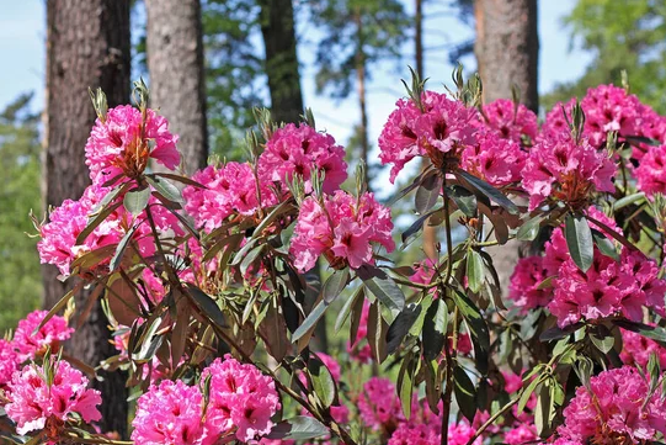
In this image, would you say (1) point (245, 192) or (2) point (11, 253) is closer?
(1) point (245, 192)

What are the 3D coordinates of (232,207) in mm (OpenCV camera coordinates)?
(-260, -38, 2344)

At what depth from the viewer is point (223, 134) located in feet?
42.2

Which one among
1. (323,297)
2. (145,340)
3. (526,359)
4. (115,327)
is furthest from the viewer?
(526,359)

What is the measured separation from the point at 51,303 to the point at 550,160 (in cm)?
304

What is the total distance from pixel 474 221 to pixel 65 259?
1.01 meters

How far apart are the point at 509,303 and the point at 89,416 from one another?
6.01 feet

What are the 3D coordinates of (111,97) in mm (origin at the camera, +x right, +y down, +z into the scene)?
(-1057, -593, 4338)

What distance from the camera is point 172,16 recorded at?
5178mm

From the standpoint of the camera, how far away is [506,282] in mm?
4473

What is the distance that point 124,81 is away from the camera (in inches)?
174

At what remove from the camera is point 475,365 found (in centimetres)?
253

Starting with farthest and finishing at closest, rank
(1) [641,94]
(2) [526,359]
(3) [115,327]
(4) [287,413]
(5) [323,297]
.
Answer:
(1) [641,94]
(4) [287,413]
(2) [526,359]
(3) [115,327]
(5) [323,297]

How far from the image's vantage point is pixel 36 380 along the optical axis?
2.05 m

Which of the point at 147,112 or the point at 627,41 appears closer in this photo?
the point at 147,112

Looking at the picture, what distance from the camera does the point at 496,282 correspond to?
2.39 meters

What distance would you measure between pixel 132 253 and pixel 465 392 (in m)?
0.91

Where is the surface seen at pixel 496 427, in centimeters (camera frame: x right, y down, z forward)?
(63, 79, 351)

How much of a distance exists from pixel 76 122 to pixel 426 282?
7.93 ft

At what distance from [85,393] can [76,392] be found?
25mm

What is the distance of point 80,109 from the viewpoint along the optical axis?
4.34 metres

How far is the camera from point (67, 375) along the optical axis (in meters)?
2.07

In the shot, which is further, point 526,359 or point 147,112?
point 526,359
